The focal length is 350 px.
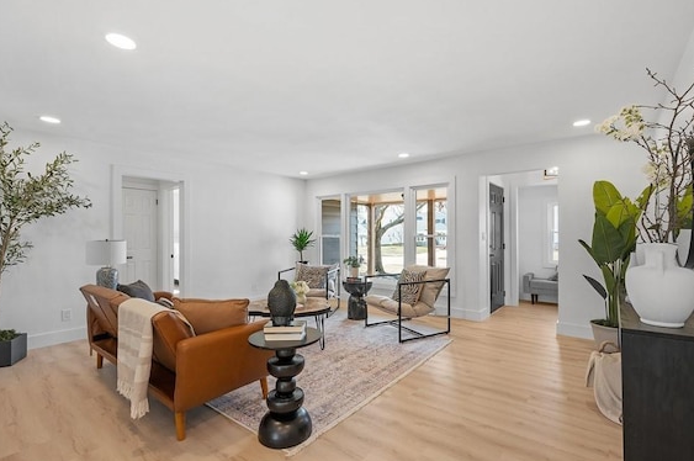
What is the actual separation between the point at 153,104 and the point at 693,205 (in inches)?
148

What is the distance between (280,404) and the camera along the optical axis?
82.9 inches

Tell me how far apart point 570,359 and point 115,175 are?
5.71 meters

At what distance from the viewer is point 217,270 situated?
5.70 m

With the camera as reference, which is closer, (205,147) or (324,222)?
(205,147)

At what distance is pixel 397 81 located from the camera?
2.62m

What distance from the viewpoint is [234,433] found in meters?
2.23

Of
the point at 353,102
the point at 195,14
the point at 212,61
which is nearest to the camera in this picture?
the point at 195,14

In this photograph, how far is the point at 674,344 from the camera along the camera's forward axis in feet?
4.36

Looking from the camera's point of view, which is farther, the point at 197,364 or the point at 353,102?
the point at 353,102

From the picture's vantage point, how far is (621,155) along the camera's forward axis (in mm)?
3815

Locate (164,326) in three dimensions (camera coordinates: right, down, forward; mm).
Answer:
(-1066, 562, 2059)

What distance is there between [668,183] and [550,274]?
5140 mm

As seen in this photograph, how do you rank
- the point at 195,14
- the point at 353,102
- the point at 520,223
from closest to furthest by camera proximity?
the point at 195,14 → the point at 353,102 → the point at 520,223

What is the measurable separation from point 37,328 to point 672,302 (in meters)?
5.55

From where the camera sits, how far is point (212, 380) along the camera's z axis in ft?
7.25

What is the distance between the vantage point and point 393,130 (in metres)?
3.82

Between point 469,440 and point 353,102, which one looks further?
point 353,102

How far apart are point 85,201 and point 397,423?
435 cm

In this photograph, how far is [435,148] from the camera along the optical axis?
15.2 ft

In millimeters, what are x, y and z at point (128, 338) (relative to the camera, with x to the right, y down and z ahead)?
(-1400, 695, 2265)

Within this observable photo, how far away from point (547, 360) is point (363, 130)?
10.0ft

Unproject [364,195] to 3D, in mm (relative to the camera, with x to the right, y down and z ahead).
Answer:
(330, -647, 6420)
